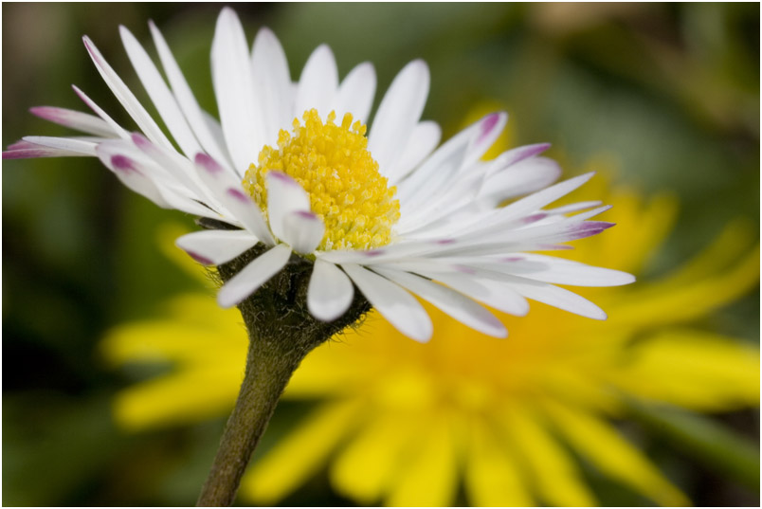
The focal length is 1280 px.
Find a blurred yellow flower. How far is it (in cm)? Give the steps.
Location: (477, 382)
Edge pixels: (126, 425), (756, 349)
Size in pixels = sqrt((756 - 126)**2 + (425 - 349)**2) = 635 px
True size ~ 3.5 cm
Distance = focal length * true size / size in pixels = 1280 * 3.5 / 635 = 7.1 cm
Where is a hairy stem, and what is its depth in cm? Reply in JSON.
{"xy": [267, 362], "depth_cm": 4.1}
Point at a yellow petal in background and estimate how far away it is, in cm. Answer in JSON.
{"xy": [614, 454], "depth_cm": 6.7}
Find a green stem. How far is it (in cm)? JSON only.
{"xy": [249, 418], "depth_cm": 4.0}
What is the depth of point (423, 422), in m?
0.069
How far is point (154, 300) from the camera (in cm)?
8.1
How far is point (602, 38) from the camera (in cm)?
9.5
